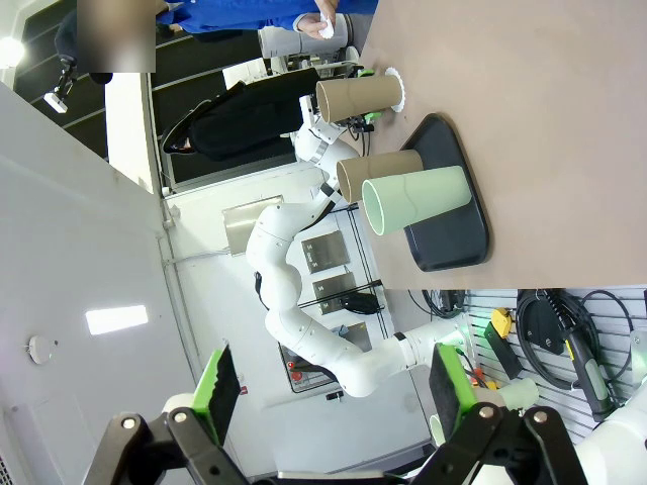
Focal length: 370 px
Q: Check the length of the mint cup at (x=398, y=201). Give it in cm. Answer in a sentence.
A: That's around 16.6 centimeters.
Q: How wide is the mint cup at (x=398, y=201) from the gripper's point of view, in cm? Tell me briefly.
A: Around 7.1 centimeters, I'd say.
Q: The mint cup at (x=398, y=201) is how far from the camera, in cm? Tell me briefly.
A: Approximately 51.1 centimeters.
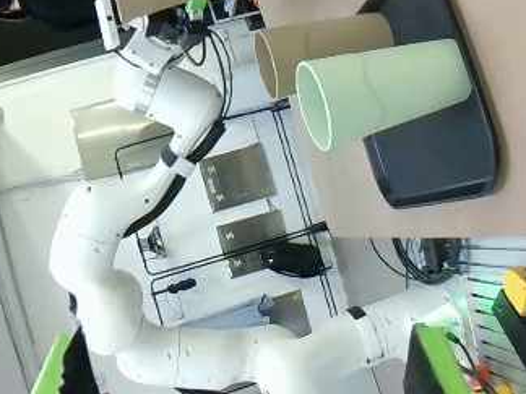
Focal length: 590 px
Q: The tan cup at (x=283, y=47) is how far from the camera, in cm? Tell me briefly.
A: Approximately 65.4 centimeters.
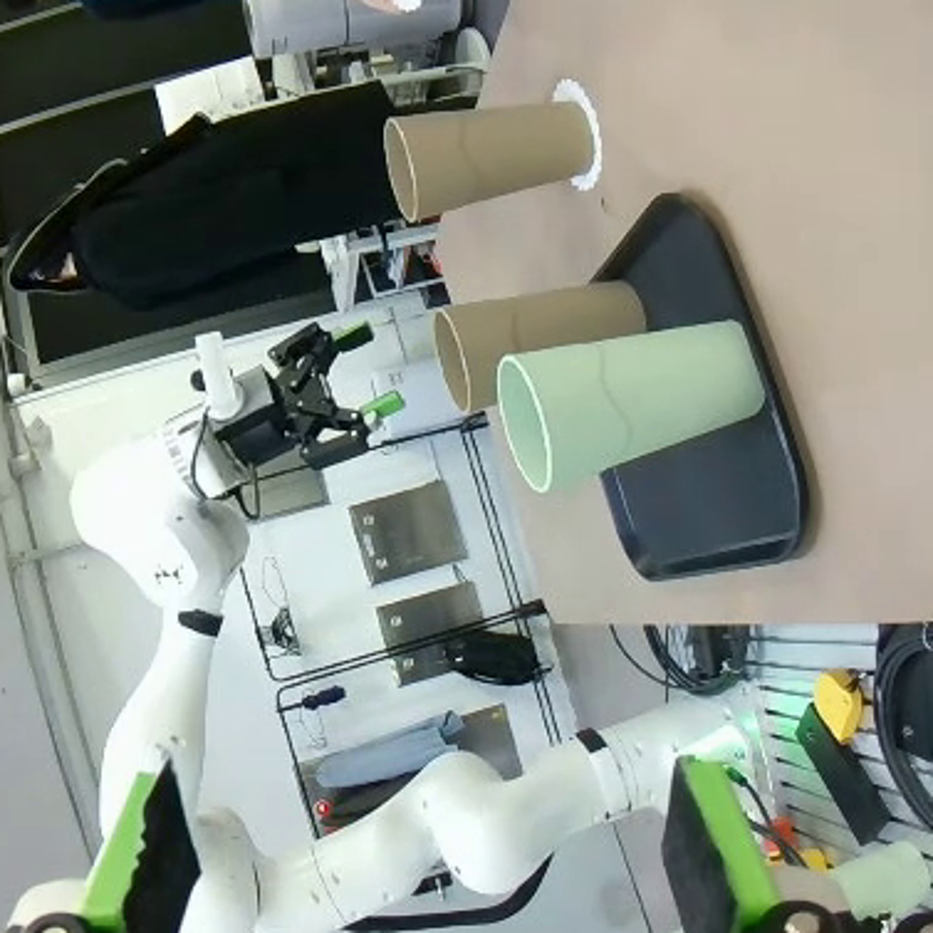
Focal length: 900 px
Q: The tan cup at (x=478, y=335) is how far from the camera, in cm? Tell me briefly.
A: Approximately 65.4 centimeters.
